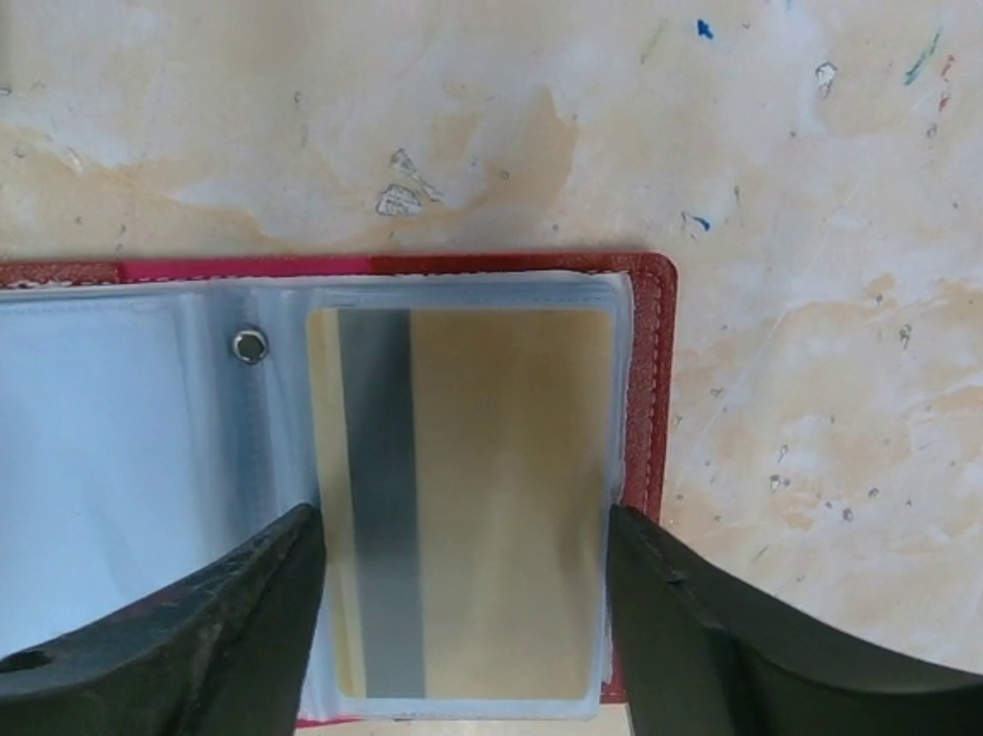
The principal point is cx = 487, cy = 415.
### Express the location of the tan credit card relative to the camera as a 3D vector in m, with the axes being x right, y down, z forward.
-0.004, -0.004, 0.138

